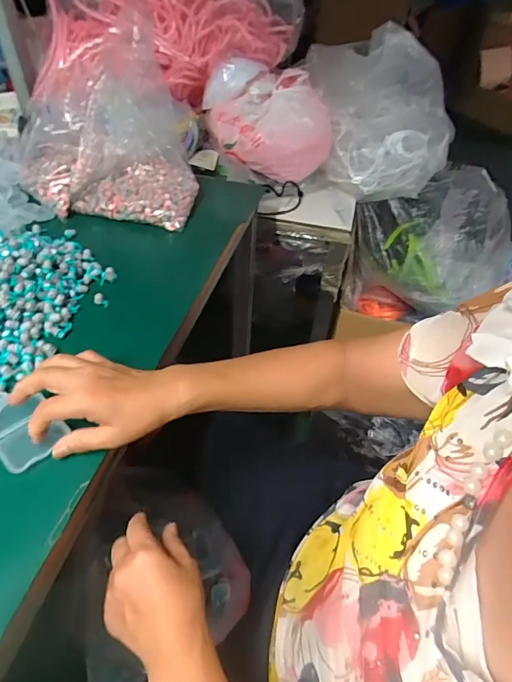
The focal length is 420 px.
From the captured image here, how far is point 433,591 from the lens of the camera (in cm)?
24.2

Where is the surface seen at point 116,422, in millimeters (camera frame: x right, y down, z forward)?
(-120, 70, 359)

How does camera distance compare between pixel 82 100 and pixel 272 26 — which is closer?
pixel 82 100

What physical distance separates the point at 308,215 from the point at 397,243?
21.9 cm

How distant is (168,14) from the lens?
75.9 centimetres

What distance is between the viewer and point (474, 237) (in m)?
0.896

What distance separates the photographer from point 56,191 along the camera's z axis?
0.644 m

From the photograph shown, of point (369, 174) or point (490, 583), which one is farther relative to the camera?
point (369, 174)

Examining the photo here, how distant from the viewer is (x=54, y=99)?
69.6 centimetres

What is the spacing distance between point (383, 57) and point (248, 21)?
29.2cm

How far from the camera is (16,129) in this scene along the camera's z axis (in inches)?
31.60

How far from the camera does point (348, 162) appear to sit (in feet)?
2.983

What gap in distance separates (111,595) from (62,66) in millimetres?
809

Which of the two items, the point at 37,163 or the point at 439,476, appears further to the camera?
the point at 37,163

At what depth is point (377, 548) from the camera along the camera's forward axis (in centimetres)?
29.9

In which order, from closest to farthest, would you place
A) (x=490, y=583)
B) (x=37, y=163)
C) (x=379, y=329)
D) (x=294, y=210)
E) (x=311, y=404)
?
(x=490, y=583)
(x=311, y=404)
(x=37, y=163)
(x=294, y=210)
(x=379, y=329)

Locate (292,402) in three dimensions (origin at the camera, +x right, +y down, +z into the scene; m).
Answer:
(0.037, 0.062, 0.422)

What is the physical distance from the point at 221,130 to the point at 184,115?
0.086 m

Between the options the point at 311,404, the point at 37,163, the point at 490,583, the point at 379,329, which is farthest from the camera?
the point at 379,329

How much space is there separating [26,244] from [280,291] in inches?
41.44

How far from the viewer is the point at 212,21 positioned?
0.796 meters

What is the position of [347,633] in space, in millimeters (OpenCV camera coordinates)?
(64, 205, 292)

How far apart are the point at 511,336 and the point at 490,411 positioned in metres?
0.047
